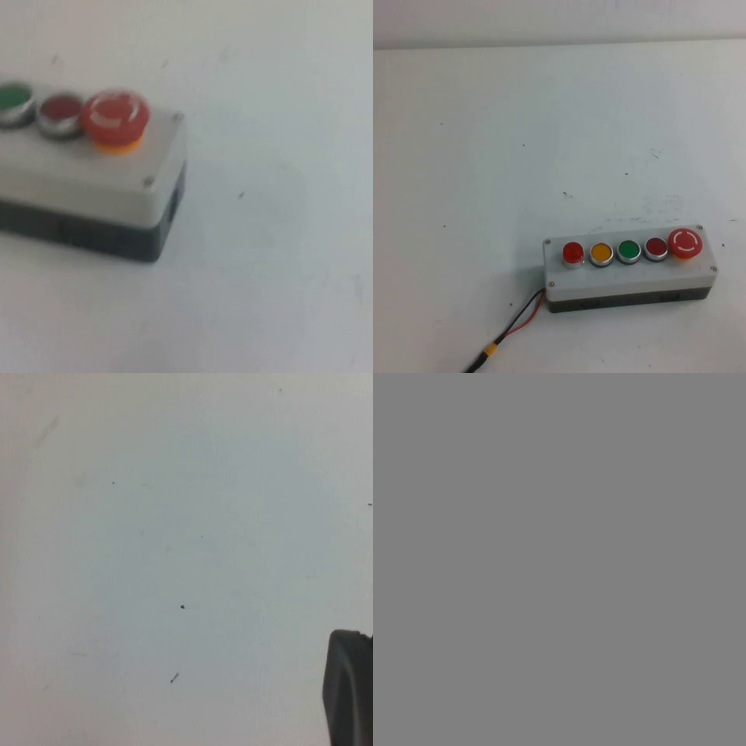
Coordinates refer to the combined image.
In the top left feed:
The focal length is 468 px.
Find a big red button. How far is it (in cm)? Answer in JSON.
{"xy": [114, 116], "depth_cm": 27.1}
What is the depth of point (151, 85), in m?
0.449
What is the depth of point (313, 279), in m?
0.315
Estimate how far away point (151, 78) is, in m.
0.456
